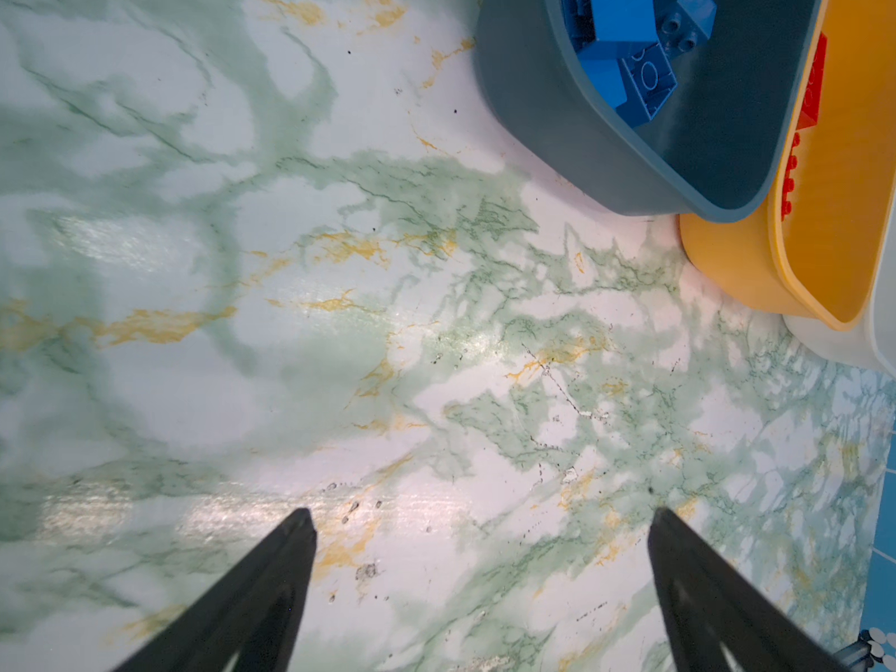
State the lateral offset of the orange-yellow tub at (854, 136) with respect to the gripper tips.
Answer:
312 mm right
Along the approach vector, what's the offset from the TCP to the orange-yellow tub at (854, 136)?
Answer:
270 mm
